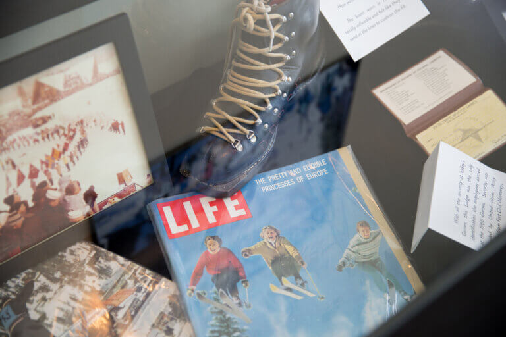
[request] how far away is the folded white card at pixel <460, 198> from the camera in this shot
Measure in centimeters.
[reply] about 79.8 centimeters
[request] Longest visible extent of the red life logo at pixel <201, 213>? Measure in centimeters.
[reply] about 10.7 centimeters
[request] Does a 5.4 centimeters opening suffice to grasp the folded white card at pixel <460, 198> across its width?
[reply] no
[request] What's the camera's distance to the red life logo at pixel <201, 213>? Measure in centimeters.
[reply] about 83.4 centimeters
